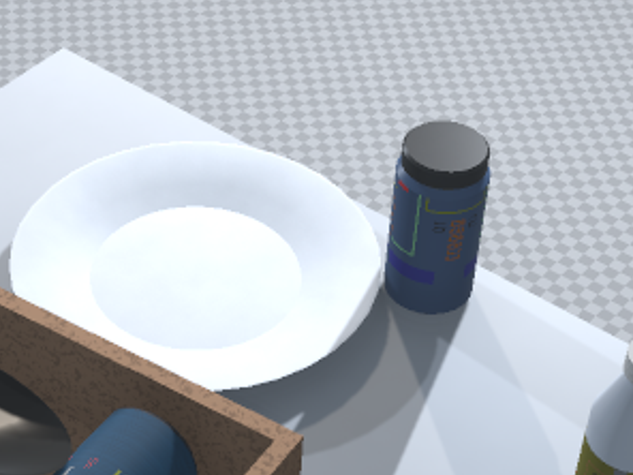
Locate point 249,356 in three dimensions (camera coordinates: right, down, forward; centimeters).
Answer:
(-4.4, 7.8, 114.5)

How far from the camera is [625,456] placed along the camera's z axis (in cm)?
96.1

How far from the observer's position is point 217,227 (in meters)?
1.248

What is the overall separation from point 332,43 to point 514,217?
0.426 m

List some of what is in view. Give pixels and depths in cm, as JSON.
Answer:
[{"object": "bottle", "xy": [625, 465], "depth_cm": 96.6}]

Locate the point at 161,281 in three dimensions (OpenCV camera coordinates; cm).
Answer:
(-10.7, 3.0, 120.3)

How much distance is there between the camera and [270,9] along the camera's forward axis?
254.6 cm

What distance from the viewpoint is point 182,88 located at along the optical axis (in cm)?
239.4

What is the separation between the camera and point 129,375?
3.427 feet

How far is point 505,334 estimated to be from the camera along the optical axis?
1.187 meters

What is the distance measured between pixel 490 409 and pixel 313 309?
14.0cm

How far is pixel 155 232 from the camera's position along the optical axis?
4.070 feet

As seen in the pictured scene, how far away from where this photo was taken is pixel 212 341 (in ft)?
3.811
